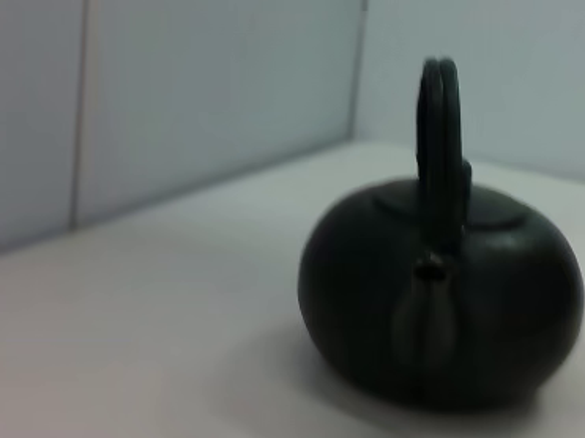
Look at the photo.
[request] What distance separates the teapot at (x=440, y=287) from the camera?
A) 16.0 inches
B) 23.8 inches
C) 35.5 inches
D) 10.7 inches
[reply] A
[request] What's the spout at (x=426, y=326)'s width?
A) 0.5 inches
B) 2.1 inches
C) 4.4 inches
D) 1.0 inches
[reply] D
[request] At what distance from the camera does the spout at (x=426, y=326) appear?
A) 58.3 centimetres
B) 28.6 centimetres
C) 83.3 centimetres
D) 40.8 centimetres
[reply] D
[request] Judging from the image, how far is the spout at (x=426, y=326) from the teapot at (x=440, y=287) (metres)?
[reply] 0.018 metres
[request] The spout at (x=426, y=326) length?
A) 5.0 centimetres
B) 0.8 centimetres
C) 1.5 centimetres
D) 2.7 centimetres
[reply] A
